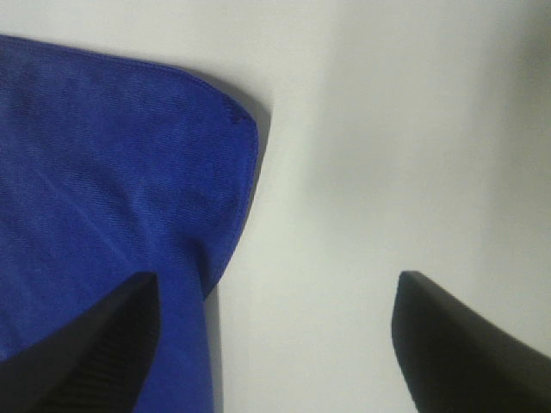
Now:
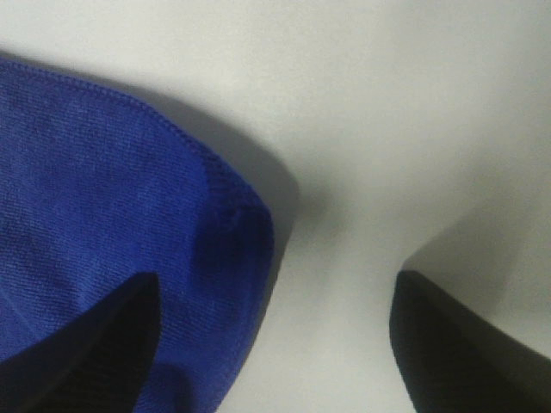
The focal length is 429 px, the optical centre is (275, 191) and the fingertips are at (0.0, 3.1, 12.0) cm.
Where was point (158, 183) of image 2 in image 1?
[187, 122]
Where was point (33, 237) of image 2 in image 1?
[100, 168]
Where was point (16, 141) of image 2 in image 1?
[92, 104]
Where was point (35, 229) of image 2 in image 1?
[101, 162]
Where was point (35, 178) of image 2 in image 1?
[104, 127]
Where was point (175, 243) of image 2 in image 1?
[197, 160]
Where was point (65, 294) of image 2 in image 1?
[123, 202]
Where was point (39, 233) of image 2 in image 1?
[103, 165]
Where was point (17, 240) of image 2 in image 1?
[90, 169]
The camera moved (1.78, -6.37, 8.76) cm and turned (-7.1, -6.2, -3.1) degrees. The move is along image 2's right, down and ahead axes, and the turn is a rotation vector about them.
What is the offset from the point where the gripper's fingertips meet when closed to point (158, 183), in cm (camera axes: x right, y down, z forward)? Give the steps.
Match in image 1: (187, 122)
Lens distortion: small
Without the rotation = (187, 122) rotated by (7.1, 6.2, 3.1) degrees = (238, 64)
Parallax in y = 64 - 183 = -119 px
Pixels from centre = 64 - 191 = -127 px
Depth = (focal length * move down - pixels from centre * move ahead) / parallax = (429 * (-6.37) - (-127) * 8.76) / (-119) = (-2732.73 - (-1112.52)) / (-119) = -1620.21 / (-119) = 13.6 cm
Right of the camera = (x - centre x) * depth / focal length = (158 - 275) * 13.6 / 429 = -3.7 cm
Down from the camera = (y - centre y) * depth / focal length = (183 - 191) * 13.6 / 429 = -0.3 cm
Offset = (right, down, depth) - fingertips = (-3.7, -0.3, 13.6) - (0.0, 3.1, 12.0) = (-3.7, -3.4, 1.6) cm
Is that point where the fingertips would close? no
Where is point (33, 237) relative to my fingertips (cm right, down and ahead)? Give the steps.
Match in image 1: (100, 168)
Lens distortion: small
Without the rotation = (100, 168) rotated by (7.1, 6.2, 3.1) degrees = (153, 108)
Parallax in y = 108 - 237 = -129 px
Pixels from centre = 108 - 191 = -83 px
Depth = (focal length * move down - pixels from centre * move ahead) / parallax = (429 * (-6.37) - (-83) * 8.76) / (-129) = (-2732.73 - (-727.08)) / (-129) = -2005.65 / (-129) = 15.5 cm
Right of the camera: about -8.6 cm
Down from the camera: about 1.6 cm
Offset = (right, down, depth) - fingertips = (-8.6, 1.6, 15.5) - (0.0, 3.1, 12.0) = (-8.6, -1.5, 3.5) cm
Is that point where the fingertips would close? no
